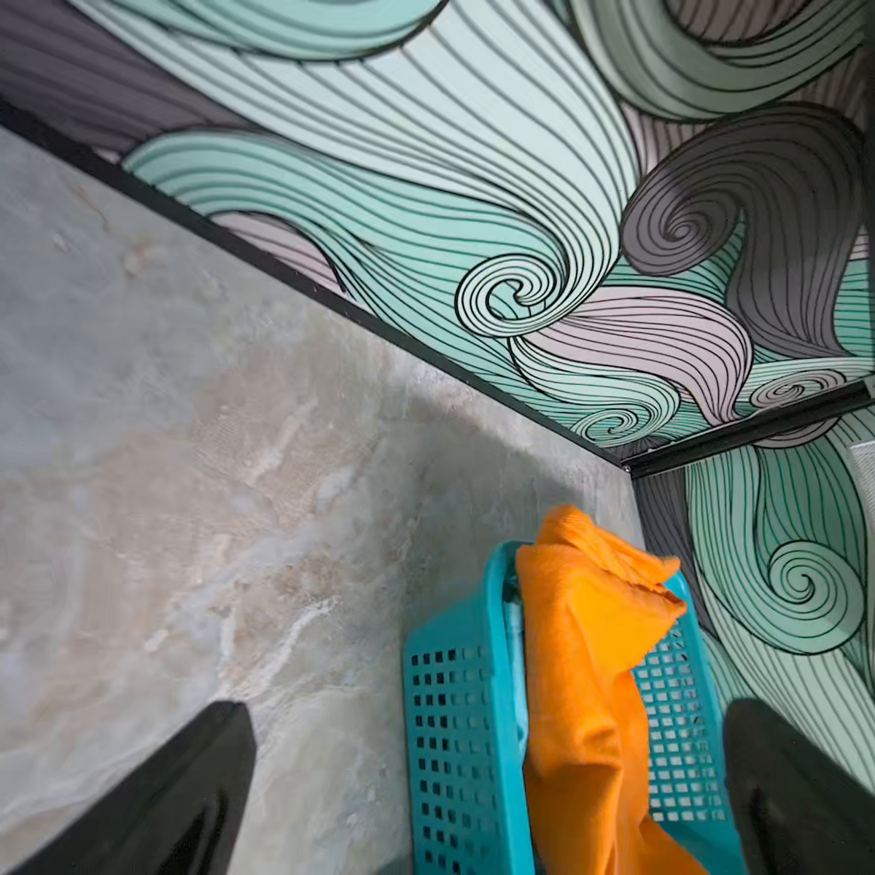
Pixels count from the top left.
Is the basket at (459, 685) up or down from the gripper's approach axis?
You'd move down.
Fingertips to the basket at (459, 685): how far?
About 18.8 cm straight-line.
